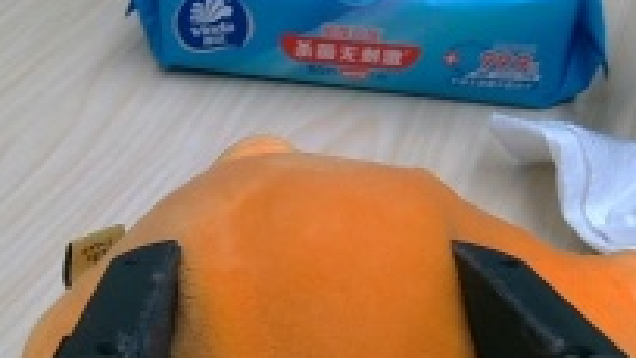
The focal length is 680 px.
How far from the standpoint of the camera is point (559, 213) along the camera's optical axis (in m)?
0.274

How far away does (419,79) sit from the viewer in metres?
0.312

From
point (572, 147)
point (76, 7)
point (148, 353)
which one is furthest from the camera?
point (76, 7)

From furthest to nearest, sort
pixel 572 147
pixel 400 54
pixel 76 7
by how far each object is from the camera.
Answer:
pixel 76 7, pixel 400 54, pixel 572 147

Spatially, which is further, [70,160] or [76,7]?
[76,7]

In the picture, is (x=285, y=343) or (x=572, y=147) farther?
(x=572, y=147)

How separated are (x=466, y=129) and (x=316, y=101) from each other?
2.67 inches

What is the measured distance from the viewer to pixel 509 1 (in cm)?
28.7

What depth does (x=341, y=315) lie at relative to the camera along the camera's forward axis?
0.087 metres

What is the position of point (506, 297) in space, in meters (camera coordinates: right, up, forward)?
(0.023, -0.015, 0.084)

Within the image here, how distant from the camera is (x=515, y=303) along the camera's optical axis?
0.082m

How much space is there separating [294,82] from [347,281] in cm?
24.7

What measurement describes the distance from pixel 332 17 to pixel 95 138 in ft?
0.376

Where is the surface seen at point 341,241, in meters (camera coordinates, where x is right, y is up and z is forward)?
(0.003, -0.009, 0.094)

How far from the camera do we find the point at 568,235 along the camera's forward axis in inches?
10.46

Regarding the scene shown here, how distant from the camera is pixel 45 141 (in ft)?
0.955

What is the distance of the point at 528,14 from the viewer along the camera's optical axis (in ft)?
0.950

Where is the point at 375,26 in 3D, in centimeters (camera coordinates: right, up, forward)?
(2.3, 6.3, 29.5)

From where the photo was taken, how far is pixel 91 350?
0.066m

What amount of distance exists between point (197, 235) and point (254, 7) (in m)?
0.218

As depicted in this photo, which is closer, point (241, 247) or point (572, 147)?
point (241, 247)

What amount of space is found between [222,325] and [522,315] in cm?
3.6

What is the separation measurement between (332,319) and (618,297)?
0.175ft
